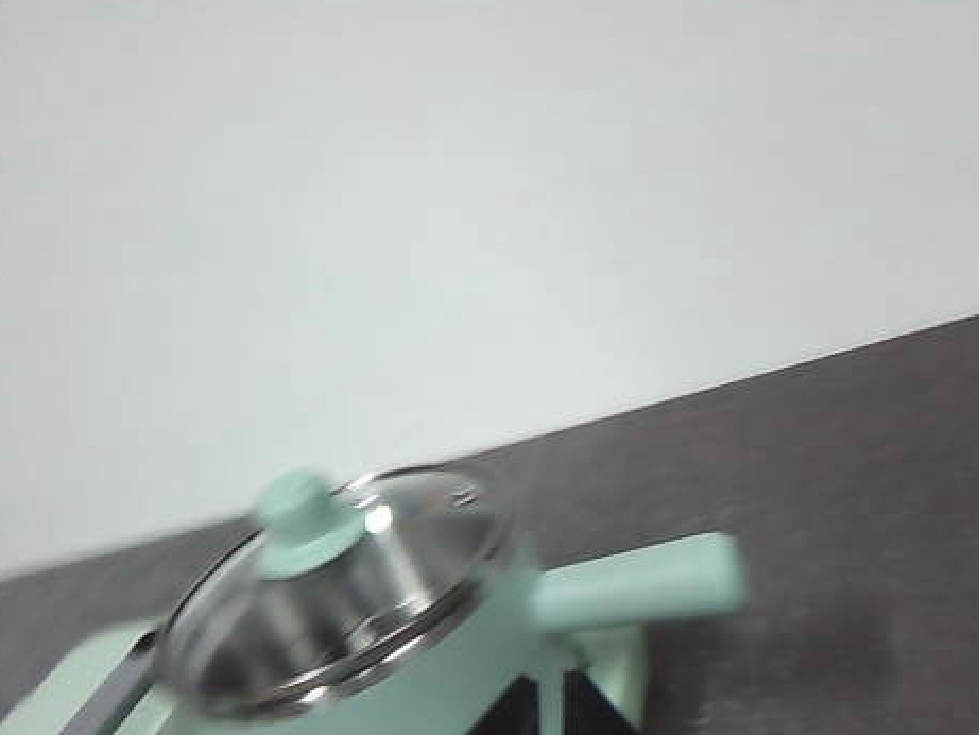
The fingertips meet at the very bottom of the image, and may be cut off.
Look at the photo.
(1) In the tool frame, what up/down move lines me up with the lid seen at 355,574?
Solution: down: 12.0 cm
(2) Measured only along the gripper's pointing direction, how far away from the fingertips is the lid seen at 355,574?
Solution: about 27.2 cm
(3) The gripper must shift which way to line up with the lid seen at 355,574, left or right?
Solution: left
